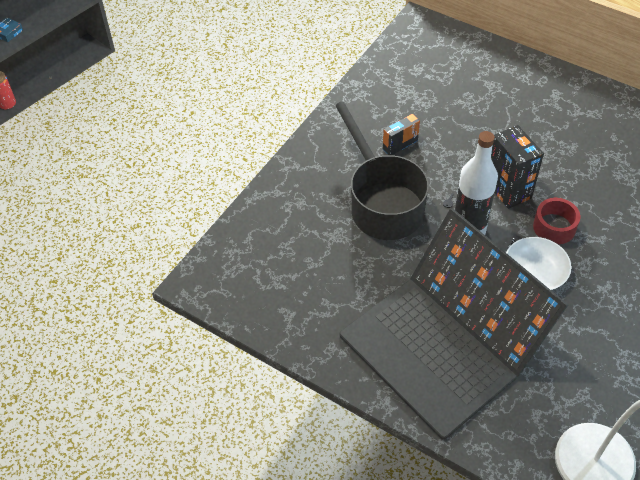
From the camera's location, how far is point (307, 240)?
6.601 feet

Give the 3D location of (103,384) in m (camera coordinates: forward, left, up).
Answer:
(2.819, 0.674, -0.450)

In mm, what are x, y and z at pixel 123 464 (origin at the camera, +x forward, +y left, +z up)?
(2661, 578, -660)

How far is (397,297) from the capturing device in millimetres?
1904

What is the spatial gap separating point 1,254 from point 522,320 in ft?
6.639

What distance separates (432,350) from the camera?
5.992 feet

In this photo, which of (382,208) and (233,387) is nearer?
(382,208)

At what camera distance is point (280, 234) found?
79.66 inches

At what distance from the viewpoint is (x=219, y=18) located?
3.845m

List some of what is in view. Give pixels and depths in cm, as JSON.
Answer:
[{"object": "box", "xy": [401, 134], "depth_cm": 212.0}, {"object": "bottle", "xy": [478, 185], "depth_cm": 184.8}]

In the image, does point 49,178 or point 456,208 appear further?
point 49,178

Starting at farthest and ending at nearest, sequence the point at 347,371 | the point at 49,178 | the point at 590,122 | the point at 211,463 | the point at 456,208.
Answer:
1. the point at 49,178
2. the point at 211,463
3. the point at 590,122
4. the point at 456,208
5. the point at 347,371

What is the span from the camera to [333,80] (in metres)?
3.609

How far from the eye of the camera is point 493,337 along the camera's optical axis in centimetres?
181.3

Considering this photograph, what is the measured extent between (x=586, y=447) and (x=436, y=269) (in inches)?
17.97

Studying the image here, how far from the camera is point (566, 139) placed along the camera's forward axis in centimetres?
218.0

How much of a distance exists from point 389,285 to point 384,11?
2.199 m

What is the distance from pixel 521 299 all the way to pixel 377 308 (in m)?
0.302
